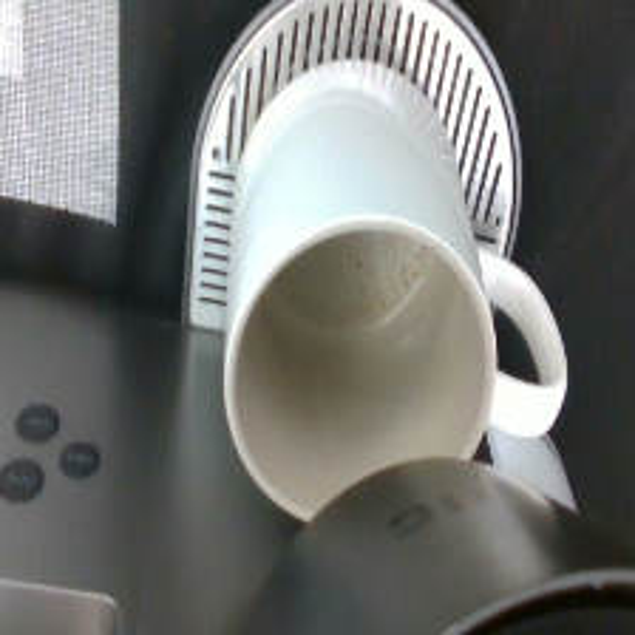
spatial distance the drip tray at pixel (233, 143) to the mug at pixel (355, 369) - 8.6 cm
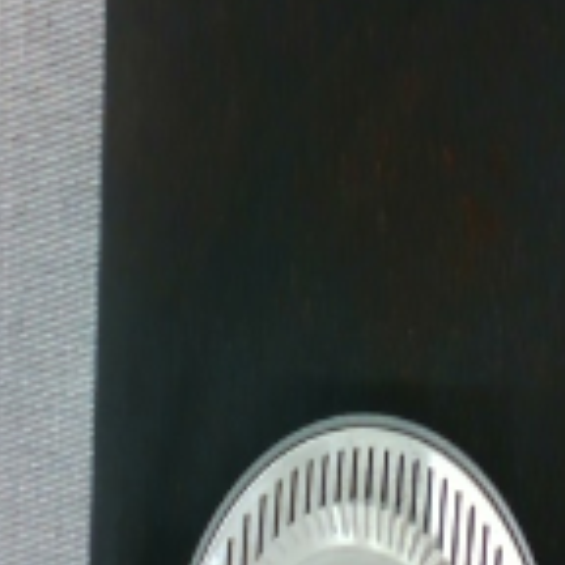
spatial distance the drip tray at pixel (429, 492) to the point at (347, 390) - 4.4 cm
